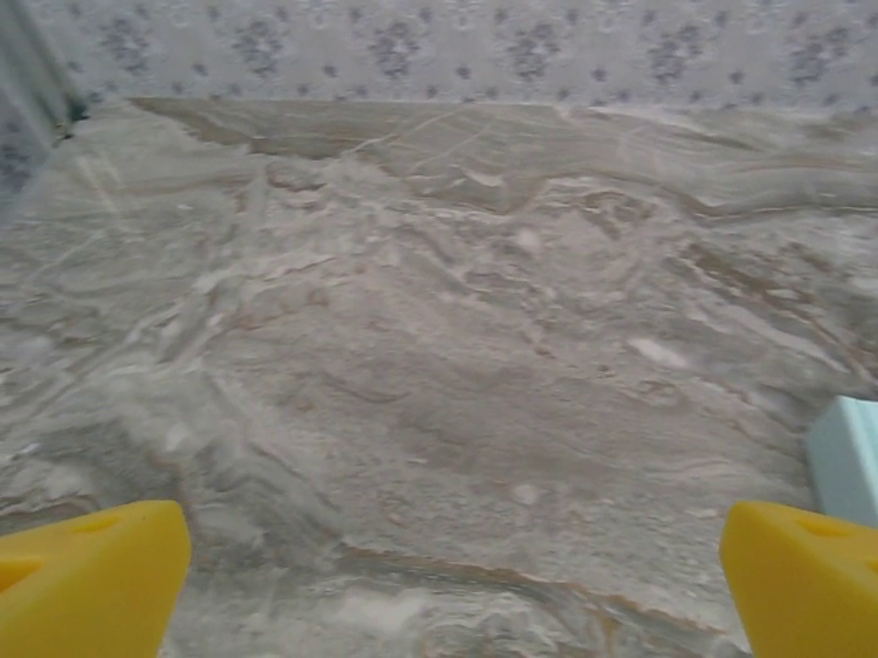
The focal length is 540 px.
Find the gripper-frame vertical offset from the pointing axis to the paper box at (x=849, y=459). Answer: 3.1 inches down
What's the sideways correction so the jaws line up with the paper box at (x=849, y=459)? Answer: 6.8 inches right
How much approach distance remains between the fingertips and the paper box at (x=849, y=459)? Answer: 4.6 inches
